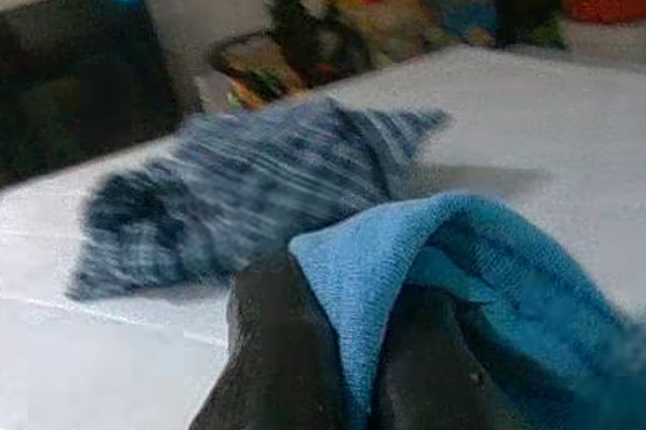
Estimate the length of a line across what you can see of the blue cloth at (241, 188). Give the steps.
True size ≈ 23.5 cm
Edges: (85, 219), (414, 154)
Size in pixels = √((414 - 85)² + (219 - 154)²) = 335 px
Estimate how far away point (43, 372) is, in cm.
39.2
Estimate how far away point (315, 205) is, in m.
0.41
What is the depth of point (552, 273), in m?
0.09
